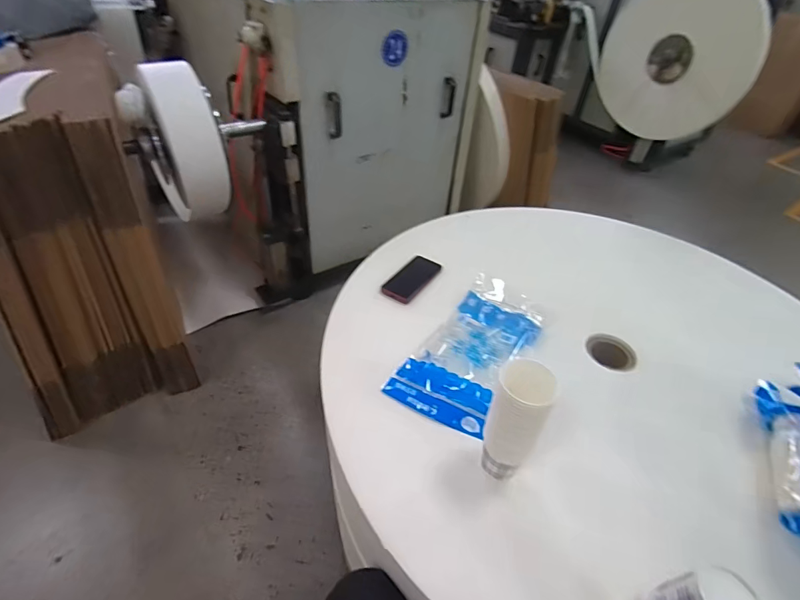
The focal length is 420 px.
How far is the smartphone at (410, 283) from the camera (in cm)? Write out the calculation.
Opposite edges: (391, 298), (430, 259)
Real size across the line of sight ≈ 12.6 cm
Size in pixels = √((430 − 391)² + (298 − 259)²) = 55 px
Depth = focal length × real size ÷ size in pixels = 420 × 12.6 ÷ 55 = 96.2 cm
